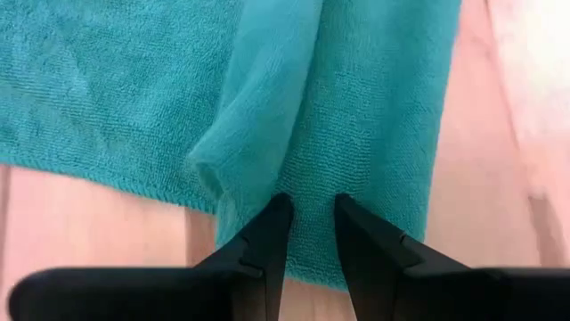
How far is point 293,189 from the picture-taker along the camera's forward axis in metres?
0.109

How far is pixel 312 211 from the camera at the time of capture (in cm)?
10.8

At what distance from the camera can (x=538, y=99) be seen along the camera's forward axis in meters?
0.112

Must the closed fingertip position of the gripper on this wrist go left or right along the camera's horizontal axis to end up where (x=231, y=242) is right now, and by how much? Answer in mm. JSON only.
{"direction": "left", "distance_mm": 23}

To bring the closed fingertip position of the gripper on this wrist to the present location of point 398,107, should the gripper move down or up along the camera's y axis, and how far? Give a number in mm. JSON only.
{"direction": "up", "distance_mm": 41}

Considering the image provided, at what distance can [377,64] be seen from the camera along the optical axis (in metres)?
0.116

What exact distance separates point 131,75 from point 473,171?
139 millimetres

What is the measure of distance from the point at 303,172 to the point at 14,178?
0.109 meters

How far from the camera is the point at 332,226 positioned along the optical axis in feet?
0.350

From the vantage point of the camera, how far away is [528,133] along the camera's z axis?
11.0 centimetres

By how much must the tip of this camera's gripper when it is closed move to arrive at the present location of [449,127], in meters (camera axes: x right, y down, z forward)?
(0.052, -0.033, 0.001)

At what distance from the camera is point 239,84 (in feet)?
0.360

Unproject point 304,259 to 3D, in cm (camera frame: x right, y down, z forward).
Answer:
(0.6, 3.5, 10.5)

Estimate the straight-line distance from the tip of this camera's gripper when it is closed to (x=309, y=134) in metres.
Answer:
0.030

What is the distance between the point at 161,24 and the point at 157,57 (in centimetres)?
1.5

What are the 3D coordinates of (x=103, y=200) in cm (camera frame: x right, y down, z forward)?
(-6.9, 1.4, 10.7)

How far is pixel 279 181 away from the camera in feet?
0.360

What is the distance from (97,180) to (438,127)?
5.17 inches

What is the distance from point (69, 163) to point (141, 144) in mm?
28

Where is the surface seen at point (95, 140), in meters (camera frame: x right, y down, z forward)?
(-0.074, -0.009, 0.110)

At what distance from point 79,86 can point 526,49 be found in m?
0.179

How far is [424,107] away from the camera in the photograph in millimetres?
111
